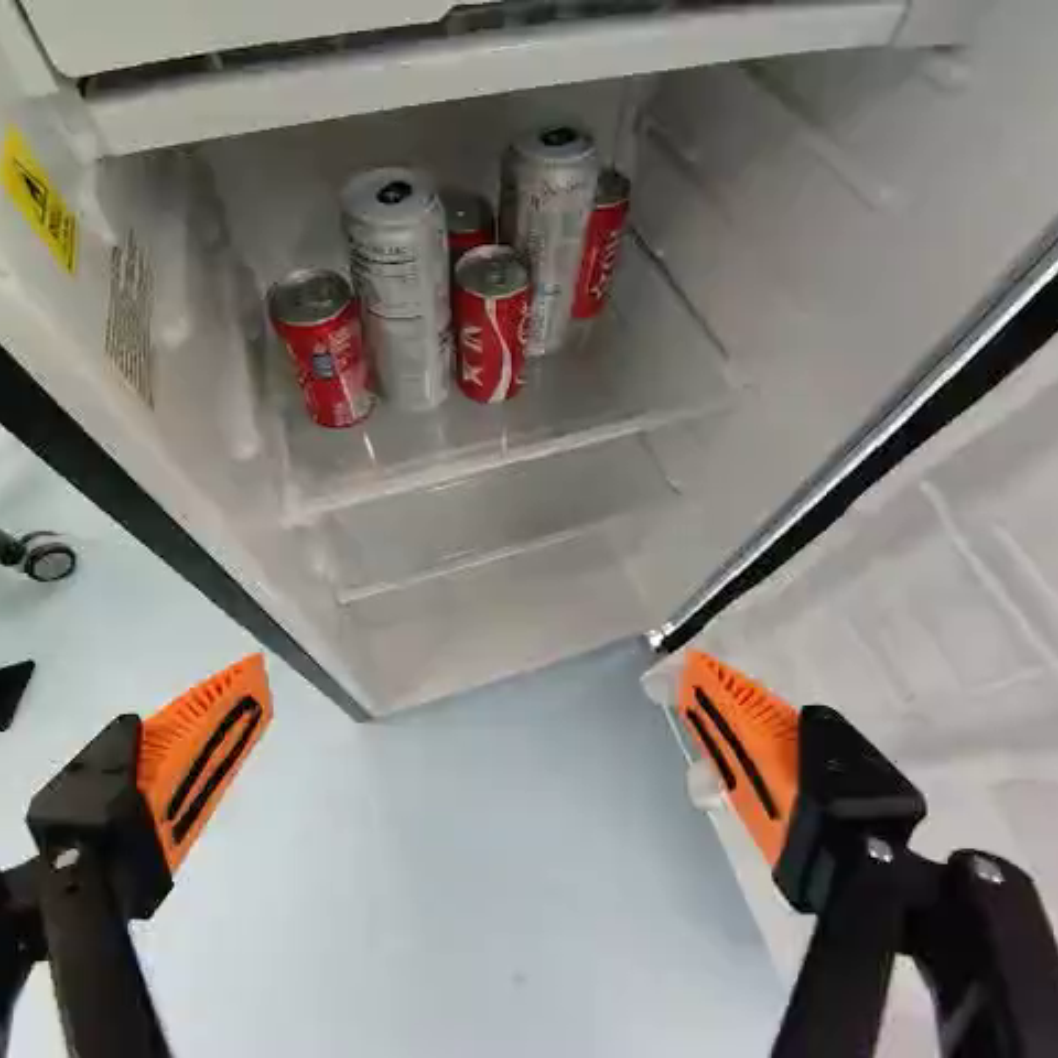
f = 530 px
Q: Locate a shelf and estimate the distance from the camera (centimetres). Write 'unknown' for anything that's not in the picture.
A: [499, 457], 41.1 centimeters
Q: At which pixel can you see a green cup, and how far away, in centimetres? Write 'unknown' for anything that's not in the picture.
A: unknown
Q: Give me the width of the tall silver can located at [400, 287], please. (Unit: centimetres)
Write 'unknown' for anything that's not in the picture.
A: approx. 5.8 centimeters
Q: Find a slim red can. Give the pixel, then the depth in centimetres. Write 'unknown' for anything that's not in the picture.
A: [602, 243], 41.7 centimeters
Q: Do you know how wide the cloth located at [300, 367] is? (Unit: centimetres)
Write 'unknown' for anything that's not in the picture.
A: unknown
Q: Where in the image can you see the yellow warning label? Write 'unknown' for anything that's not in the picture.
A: [38, 199]
